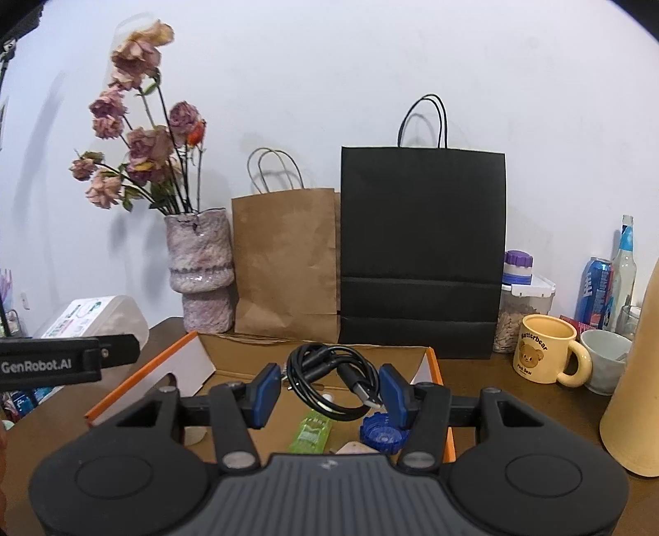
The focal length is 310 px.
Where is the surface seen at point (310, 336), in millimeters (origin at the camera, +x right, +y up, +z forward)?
(-36, -68, 534)

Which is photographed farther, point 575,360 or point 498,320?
point 498,320

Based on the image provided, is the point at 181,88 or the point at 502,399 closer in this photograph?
the point at 502,399

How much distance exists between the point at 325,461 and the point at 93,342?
127mm

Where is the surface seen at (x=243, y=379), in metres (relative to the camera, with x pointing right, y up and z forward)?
(-0.126, -0.117, 0.418)

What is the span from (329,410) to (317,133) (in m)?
0.515

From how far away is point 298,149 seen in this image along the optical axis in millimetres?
523

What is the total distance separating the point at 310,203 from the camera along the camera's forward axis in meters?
0.498

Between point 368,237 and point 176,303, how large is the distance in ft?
1.673

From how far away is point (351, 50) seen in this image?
43.7 centimetres

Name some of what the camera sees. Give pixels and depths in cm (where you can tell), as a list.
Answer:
- green packet (311, 433): 27.2 cm
- open orange-edged cardboard box (435, 363): 31.5 cm
- brown table (515, 392)
- blue ridged cap (381, 433): 27.9 cm
- coiled black USB cable (330, 377)

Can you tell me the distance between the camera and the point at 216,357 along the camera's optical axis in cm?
42.1

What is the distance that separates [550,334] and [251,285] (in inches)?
20.98

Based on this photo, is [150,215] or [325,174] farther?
[150,215]

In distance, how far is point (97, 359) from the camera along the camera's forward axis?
0.113 metres

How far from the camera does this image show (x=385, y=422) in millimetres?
295

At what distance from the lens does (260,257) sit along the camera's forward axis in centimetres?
54.1

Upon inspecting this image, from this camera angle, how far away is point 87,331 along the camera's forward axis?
5.47 inches
